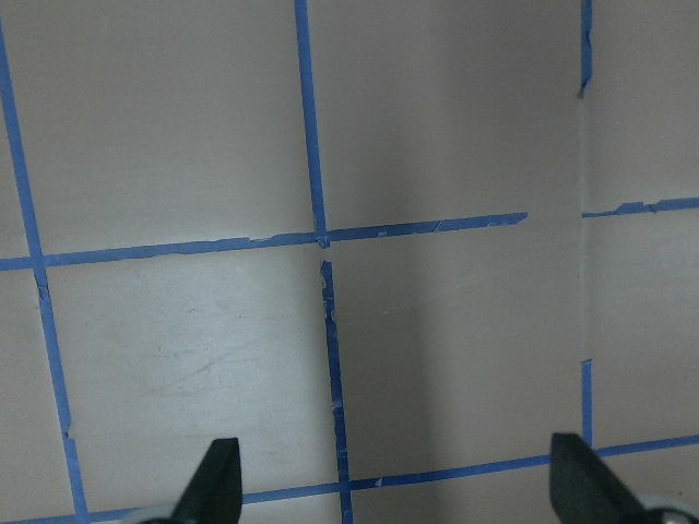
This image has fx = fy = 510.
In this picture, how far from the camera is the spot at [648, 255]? approx. 47.7 cm
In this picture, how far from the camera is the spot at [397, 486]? approx. 48.9 cm
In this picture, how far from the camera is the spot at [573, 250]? approx. 46.9 cm
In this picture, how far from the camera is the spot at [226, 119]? approx. 42.3 cm
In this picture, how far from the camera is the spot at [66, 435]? approx. 45.1 cm
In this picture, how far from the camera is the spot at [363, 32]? approx. 42.2 cm
